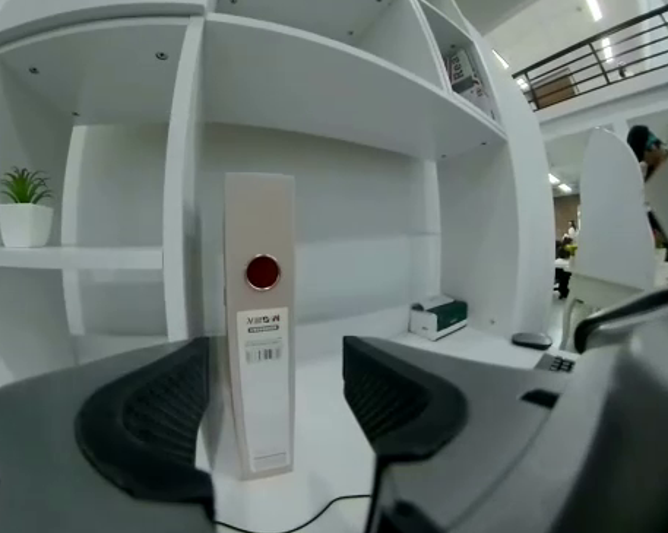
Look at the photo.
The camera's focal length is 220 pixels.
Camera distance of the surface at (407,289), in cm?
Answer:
68.8 cm.
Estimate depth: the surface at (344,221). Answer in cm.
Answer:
54.8 cm.
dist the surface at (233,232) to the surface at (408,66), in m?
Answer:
0.495 m.
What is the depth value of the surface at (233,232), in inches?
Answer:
6.0 in.
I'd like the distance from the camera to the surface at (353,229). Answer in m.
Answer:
0.564 m.
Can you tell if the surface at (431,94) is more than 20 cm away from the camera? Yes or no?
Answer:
Yes.
